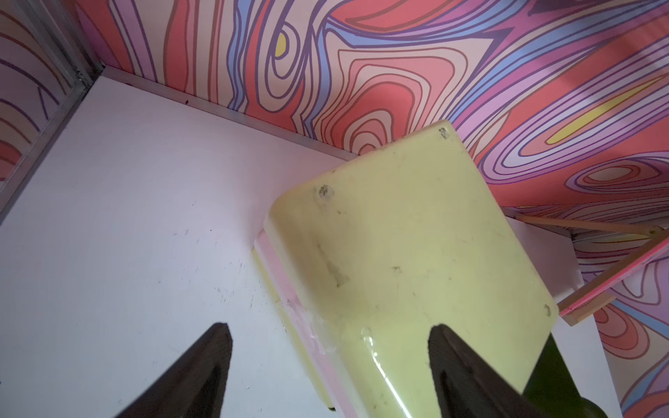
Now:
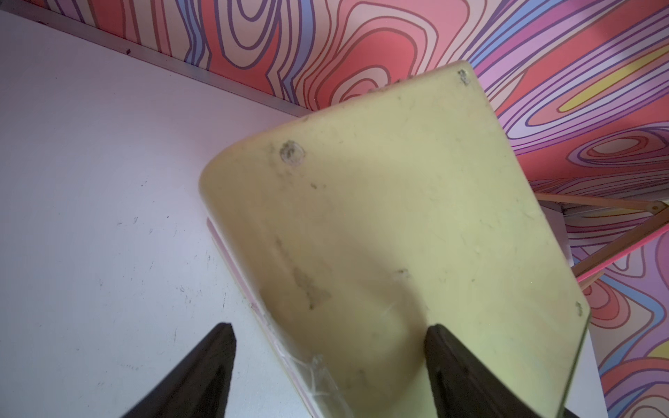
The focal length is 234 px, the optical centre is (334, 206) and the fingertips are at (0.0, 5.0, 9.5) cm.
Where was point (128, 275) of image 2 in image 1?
[178, 276]
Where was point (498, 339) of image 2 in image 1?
[471, 323]
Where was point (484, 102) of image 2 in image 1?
[462, 150]
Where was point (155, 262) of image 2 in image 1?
[199, 267]
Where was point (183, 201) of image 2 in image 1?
[223, 218]
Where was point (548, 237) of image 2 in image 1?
[518, 251]
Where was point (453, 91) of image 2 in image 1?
[436, 144]
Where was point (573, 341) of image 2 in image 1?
[542, 333]
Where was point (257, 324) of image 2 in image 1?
[282, 321]
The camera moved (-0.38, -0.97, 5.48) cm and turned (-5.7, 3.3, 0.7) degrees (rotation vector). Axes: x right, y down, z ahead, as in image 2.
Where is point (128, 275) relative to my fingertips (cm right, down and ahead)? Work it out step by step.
In image 1: (178, 276)
Lens distortion: small
Without the rotation = (178, 276) rotated by (5.7, -3.3, -0.7) degrees = (163, 256)
Shift in x = 163 − 128 = 35 px
Pixels from centre = 163 − 334 = -171 px
Depth = (focal length × move right − pixels from centre × move ahead) / shift = (234 × (-0.38) − (-171) × 5.48) / 35 = (-88.92 − (-937.08)) / 35 = 848.16 / 35 = 24.2 cm
Right of the camera ≈ -21.4 cm
Down from the camera ≈ 6.7 cm
From the fingertips = (right, down, depth) − fingertips = (-21.4, 6.7, 24.2) − (0.0, 5.0, 9.5) = (-21.4, 1.7, 14.7) cm
Is that point where the fingertips would close? no
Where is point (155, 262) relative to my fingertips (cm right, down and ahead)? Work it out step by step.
In image 1: (199, 267)
Lens distortion: small
Without the rotation = (199, 267) rotated by (5.7, -3.3, -0.7) degrees = (184, 246)
Shift in x = 184 − 155 = 29 px
Pixels from centre = 184 − 334 = -150 px
Depth = (focal length × move right − pixels from centre × move ahead) / shift = (234 × (-0.38) − (-150) × 5.48) / 29 = (-88.92 − (-822)) / 29 = 733.08 / 29 = 25.3 cm
Right of the camera ≈ -19.4 cm
Down from the camera ≈ 5.7 cm
From the fingertips = (right, down, depth) − fingertips = (-19.4, 5.7, 25.3) − (0.0, 5.0, 9.5) = (-19.4, 0.7, 15.8) cm
Is that point where the fingertips would close? no
